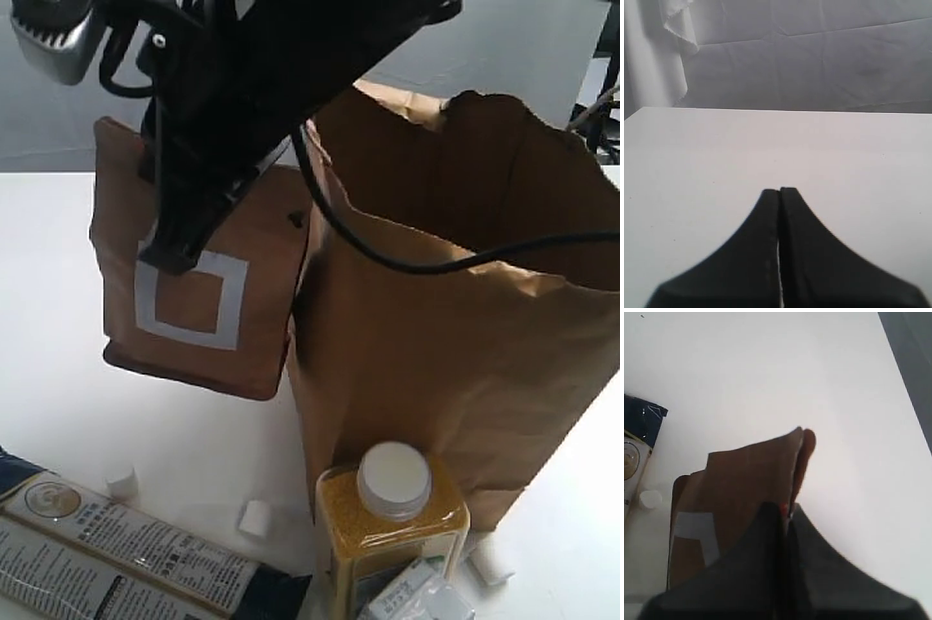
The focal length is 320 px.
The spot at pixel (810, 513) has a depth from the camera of 43.5 cm.
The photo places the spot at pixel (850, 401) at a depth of 52.4 cm.
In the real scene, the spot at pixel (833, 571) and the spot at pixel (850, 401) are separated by 48.4 cm, point to point.
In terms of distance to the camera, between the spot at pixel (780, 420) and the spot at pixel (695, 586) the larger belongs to the spot at pixel (780, 420).
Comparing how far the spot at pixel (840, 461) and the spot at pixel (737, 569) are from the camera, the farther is the spot at pixel (840, 461).
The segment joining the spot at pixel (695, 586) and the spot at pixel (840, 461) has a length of 43.3 cm.
